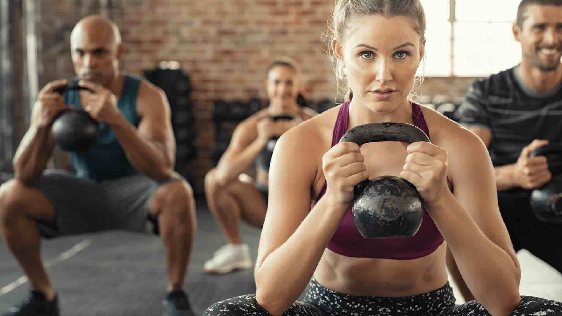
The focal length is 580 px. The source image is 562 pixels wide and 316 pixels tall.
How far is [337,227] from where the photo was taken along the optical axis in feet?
4.19

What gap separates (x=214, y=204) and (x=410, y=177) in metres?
2.47

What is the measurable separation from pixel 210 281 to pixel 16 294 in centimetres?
95

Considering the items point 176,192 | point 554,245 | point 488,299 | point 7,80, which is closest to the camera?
point 488,299

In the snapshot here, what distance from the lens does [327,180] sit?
1.12 m

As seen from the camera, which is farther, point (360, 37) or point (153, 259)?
point (153, 259)

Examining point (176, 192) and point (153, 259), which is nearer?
point (176, 192)

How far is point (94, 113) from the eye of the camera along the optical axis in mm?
2416

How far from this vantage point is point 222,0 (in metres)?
6.29

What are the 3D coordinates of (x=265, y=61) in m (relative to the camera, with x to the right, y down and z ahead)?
(-0.17, -1.06, 6.32)

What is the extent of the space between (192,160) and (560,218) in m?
4.91

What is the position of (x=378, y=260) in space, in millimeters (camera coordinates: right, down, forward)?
(233, 245, 1372)

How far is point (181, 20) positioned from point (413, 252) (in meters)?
5.46

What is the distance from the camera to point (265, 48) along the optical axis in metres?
6.31

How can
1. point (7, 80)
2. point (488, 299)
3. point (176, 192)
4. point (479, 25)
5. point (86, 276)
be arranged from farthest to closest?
point (479, 25) > point (7, 80) > point (86, 276) > point (176, 192) > point (488, 299)

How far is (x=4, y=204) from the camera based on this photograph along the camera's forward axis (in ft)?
8.34

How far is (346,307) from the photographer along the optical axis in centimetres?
139

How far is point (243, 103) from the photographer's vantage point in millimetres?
6035

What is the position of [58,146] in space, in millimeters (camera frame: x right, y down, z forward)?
(-938, -50, 2428)

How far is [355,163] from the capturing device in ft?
3.49

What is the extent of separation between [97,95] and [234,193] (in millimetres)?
1185

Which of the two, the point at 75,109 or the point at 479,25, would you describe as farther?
the point at 479,25

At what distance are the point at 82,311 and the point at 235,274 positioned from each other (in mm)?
917
